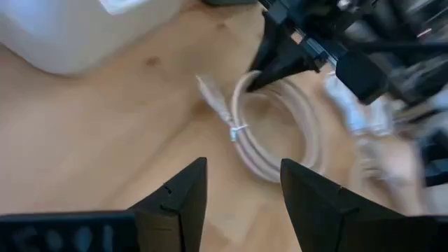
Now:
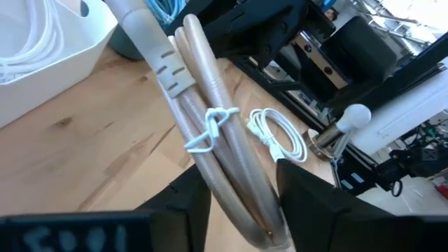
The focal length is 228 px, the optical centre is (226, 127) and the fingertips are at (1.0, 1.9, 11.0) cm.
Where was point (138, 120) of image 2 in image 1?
[216, 68]
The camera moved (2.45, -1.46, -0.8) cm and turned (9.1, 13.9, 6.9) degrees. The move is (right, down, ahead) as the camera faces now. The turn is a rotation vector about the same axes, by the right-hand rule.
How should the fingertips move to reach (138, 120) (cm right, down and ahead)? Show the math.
In image 1: (216, 68)
Lens distortion: small
Corrected for the turn = (216, 68) rotated by (-9.1, -13.9, -6.9) degrees = (155, 109)
Parallax in x = 155 - 138 = 17 px
Pixels from centre = 155 - 226 = -71 px
Depth = (focal length · move right - pixels from centre · move ahead) / parallax = (228 · 2.45 - (-71) · (-0.8)) / 17 = (558.6 - 56.8) / 17 = 501.8 / 17 = 29.5 cm
Right of the camera = (x - centre x) · depth / focal length = (138 - 226) · 29.5 / 228 = -11.4 cm
Down from the camera = (y - centre y) · depth / focal length = (120 - 127) · 29.5 / 228 = -0.9 cm
From the fingertips = (right, down, depth) - fingertips = (-11.4, -0.9, 29.5) - (1.0, 1.9, 11.0) = (-12.4, -2.8, 18.5) cm
Is that point where the fingertips would close? no
